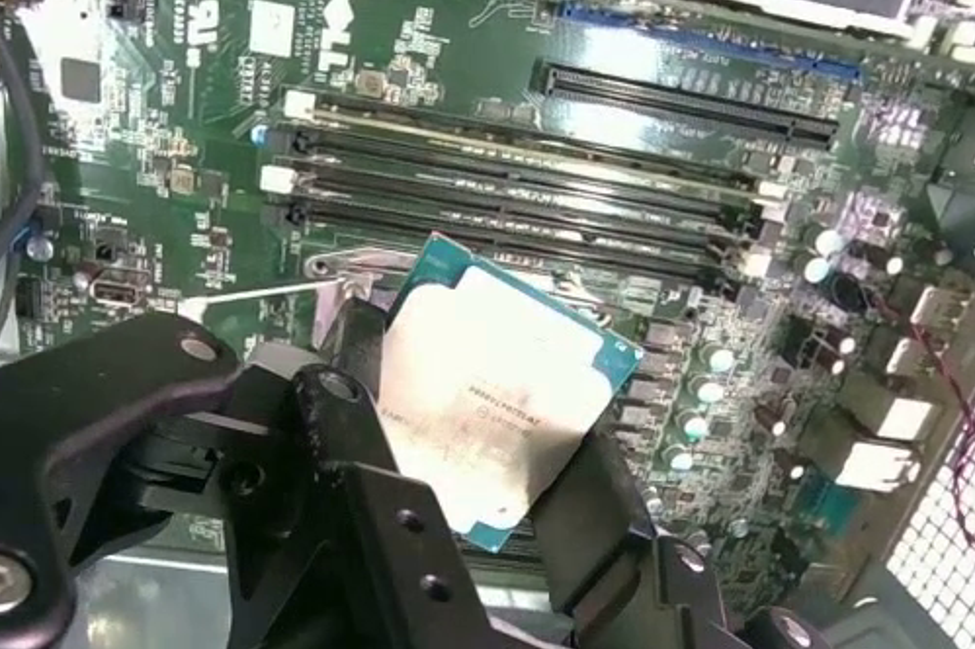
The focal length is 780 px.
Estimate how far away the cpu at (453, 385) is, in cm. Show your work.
True size ≈ 4.1 cm
Edges: (383, 345), (574, 455)
Apparent size = sqrt((574 - 383)^2 + (455 - 345)^2) = 220 px
Distance from the camera = focal length * true size / apparent size = 780 * 4.1 / 220 = 14.5 cm
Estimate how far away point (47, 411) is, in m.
0.081
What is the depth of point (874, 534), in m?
0.281
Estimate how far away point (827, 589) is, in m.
0.295
